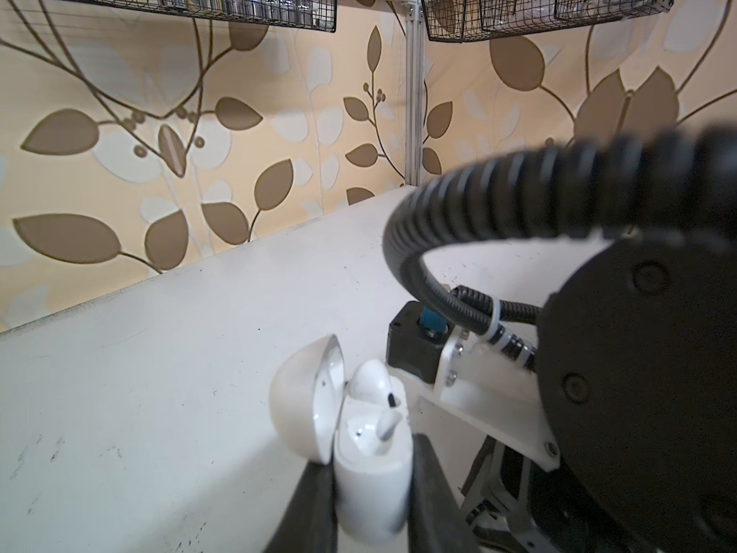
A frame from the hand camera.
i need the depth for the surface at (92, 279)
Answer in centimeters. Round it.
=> 50 cm.
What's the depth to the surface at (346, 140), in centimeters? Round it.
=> 75 cm.
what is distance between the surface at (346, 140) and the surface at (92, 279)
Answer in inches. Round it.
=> 22 in.
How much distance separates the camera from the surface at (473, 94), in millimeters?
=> 737 mm.
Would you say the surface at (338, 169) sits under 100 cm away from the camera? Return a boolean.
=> True
